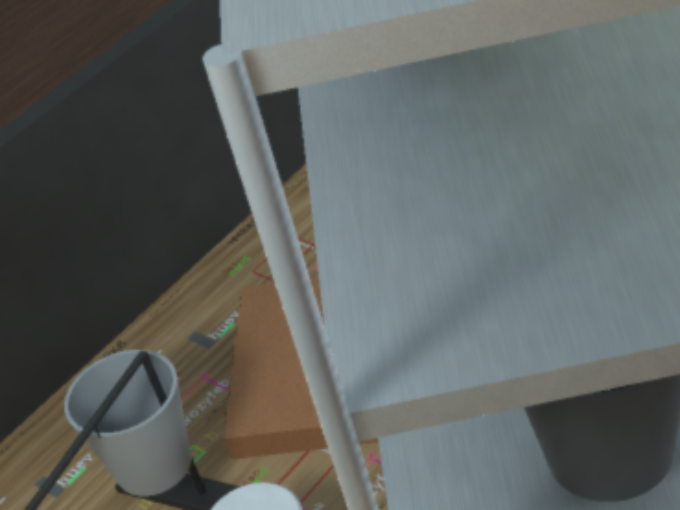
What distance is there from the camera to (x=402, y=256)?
576mm

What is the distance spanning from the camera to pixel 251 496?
1009 mm

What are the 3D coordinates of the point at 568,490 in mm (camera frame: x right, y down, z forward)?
(111, 115, 672)

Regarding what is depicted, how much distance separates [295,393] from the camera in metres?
1.198

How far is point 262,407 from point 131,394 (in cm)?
13.6

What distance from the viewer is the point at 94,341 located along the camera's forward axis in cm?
132.2

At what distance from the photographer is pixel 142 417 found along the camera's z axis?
3.648 feet

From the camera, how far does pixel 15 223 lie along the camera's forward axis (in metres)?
1.204

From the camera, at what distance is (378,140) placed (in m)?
0.640

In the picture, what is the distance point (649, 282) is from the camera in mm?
536

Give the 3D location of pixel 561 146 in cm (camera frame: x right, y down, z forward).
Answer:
(9.8, -4.8, 60.9)
